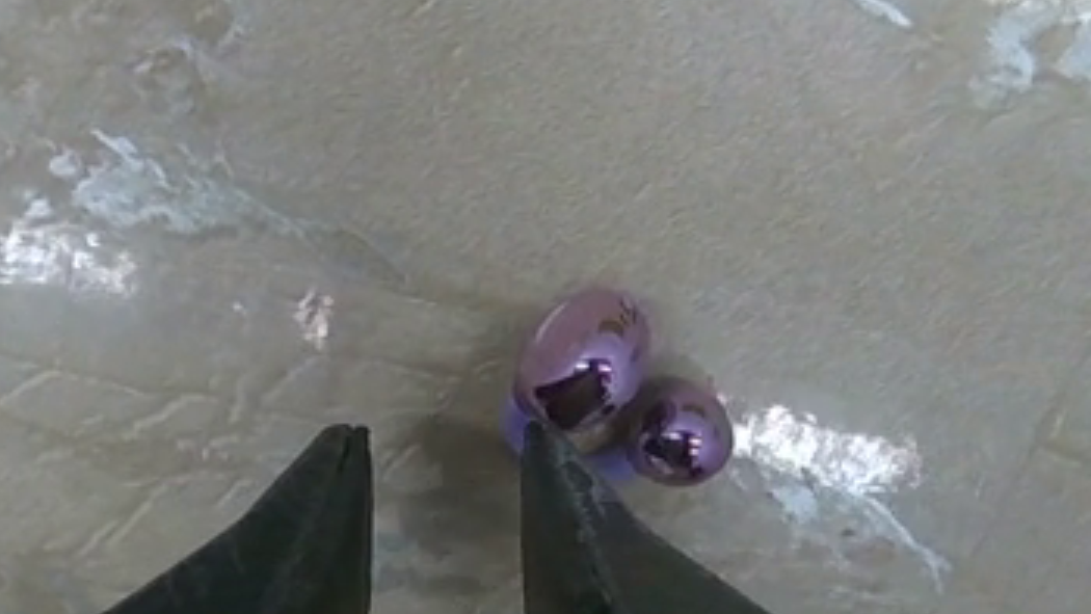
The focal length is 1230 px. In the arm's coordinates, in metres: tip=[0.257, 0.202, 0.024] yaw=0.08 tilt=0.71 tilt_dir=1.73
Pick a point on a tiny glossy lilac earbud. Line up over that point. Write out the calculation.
Tiny glossy lilac earbud: pixel (674, 428)
Spot straight below the gripper: (451, 421)
Offset right in the image ~ 0.028 m
Offset up in the image ~ 0.002 m
Image right, in the arm's axes = (cos(yaw), sin(yaw)) = (cos(0.08), sin(0.08)) = (0.997, 0.080)
Image up, in the arm's axes = (-sin(yaw), cos(yaw)) = (-0.080, 0.997)
Move = offset right * image right + offset up * image up = 0.028 * (0.997, 0.080) + 0.002 * (-0.080, 0.997) = (0.028, 0.004) m
Goal = tip + move = (0.257, 0.202) + (0.028, 0.004) = (0.285, 0.206) m
Length of the move = sqrt(0.028**2 + 0.004**2) = 0.028 m
Already lined up (within 0.02 m)? 0.028 >= 0.02, so no
